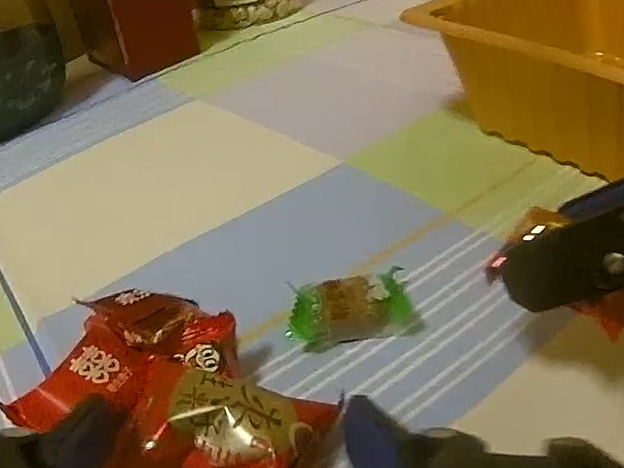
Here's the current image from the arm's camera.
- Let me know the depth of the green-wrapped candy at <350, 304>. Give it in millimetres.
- 198 millimetres
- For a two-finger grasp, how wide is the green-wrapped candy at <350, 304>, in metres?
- 0.023 metres
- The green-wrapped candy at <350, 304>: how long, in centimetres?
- 4.4 centimetres
